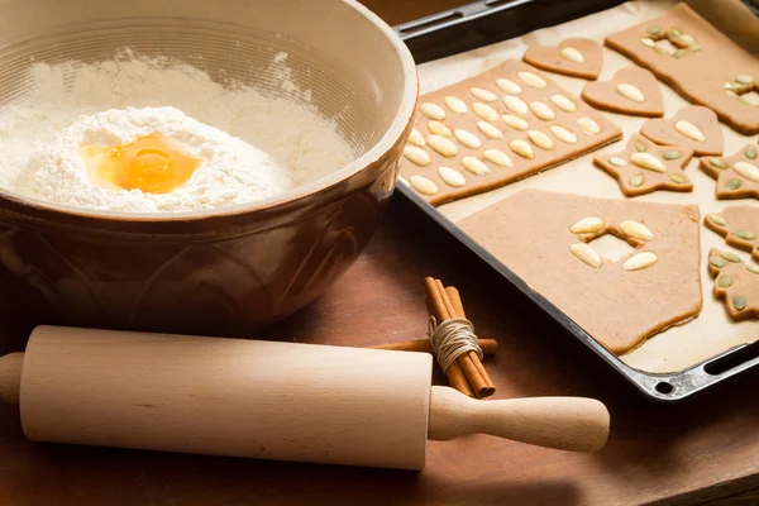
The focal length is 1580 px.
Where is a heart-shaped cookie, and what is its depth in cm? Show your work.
Pixel: (687, 130)
Endpoints: (640, 127), (721, 133)
Apparent size = sqrt((721 - 640)^2 + (133 - 127)^2) = 81 px
Physical size ≈ 6.5 cm
Depth = focal length * physical size / apparent size = 1580 * 6.5 / 81 = 126.8 cm
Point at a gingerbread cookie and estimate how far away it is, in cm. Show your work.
Pixel: (587, 271)
Endpoints: (461, 220), (698, 291)
Apparent size = sqrt((698 - 461)^2 + (291 - 220)^2) = 247 px
Physical size ≈ 17.6 cm
Depth = focal length * physical size / apparent size = 1580 * 17.6 / 247 = 112.6 cm
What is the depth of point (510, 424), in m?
0.930
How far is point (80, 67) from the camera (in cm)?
109.1
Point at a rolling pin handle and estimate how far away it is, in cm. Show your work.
Pixel: (521, 420)
Endpoints: (430, 413), (607, 426)
Apparent size = sqrt((607 - 430)^2 + (426 - 413)^2) = 177 px
Physical size ≈ 10.5 cm
Depth = focal length * physical size / apparent size = 1580 * 10.5 / 177 = 93.7 cm
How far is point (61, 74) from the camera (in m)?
1.084
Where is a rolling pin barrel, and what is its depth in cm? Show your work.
Pixel: (225, 399)
Endpoints: (24, 383), (426, 410)
Apparent size = sqrt((426 - 24)^2 + (410 - 383)^2) = 403 px
Physical size ≈ 23.4 cm
Depth = focal length * physical size / apparent size = 1580 * 23.4 / 403 = 91.7 cm
